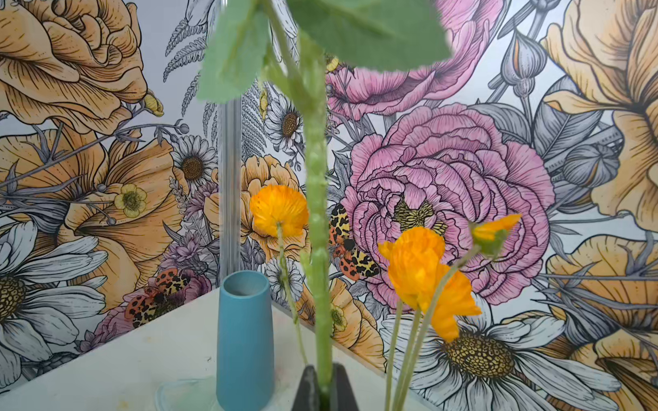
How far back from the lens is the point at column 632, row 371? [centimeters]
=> The camera is 35.1 centimeters from the point at column 632, row 371.
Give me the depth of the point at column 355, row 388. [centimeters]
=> Roughly 50.1 centimeters.
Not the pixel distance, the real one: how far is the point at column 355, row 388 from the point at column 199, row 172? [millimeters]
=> It's about 552 millimeters.
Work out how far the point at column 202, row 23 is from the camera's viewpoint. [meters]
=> I'd say 0.569 meters.
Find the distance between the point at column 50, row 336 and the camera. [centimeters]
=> Looks like 47.6 centimeters.
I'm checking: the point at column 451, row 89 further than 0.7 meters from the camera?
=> nope
